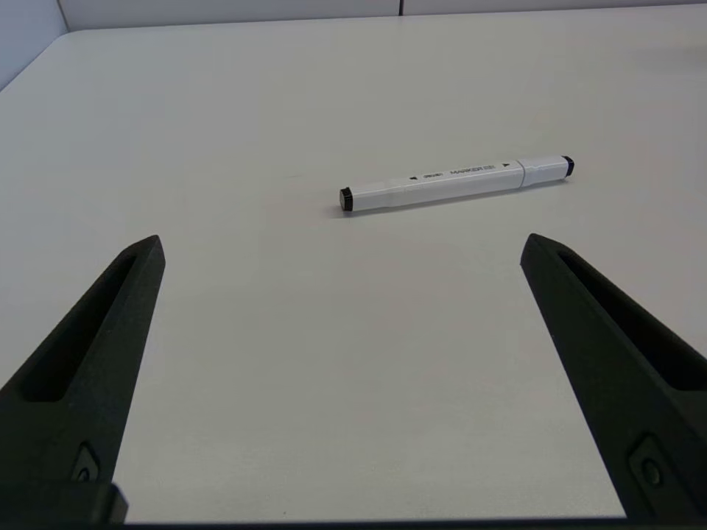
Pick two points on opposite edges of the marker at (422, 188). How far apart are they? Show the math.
True size ≈ 15.4 cm
Opposite edges: (339, 201), (573, 166)
Apparent size = √((573 − 339)² + (201 − 166)²) = 237 px
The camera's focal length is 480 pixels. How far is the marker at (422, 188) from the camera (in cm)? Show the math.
Distance = focal length × true size ÷ apparent size = 480 × 15.4 ÷ 237 = 31.2 cm
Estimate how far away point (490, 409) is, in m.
0.193
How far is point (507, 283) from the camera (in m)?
0.245
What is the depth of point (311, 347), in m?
0.221
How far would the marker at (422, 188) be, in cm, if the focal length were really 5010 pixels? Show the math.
Distance = focal length × true size ÷ apparent size = 5010 × 15.4 ÷ 237 = 325.5 cm
